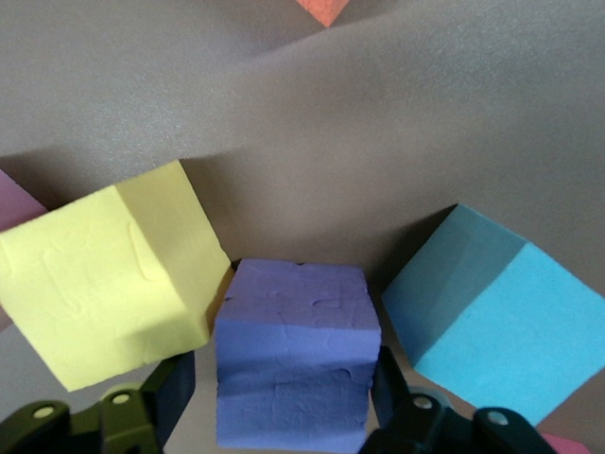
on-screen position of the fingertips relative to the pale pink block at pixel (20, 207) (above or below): Below.
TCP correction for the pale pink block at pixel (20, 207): 4.6 in to the left, 2.9 in up.
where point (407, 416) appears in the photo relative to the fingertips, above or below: Below.
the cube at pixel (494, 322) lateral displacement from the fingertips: 3.0 in to the right.
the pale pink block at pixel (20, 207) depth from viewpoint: 6.4 in.
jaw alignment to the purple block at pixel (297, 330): 0.3 in to the right, 1.2 in up.
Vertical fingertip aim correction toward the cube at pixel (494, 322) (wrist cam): Up.
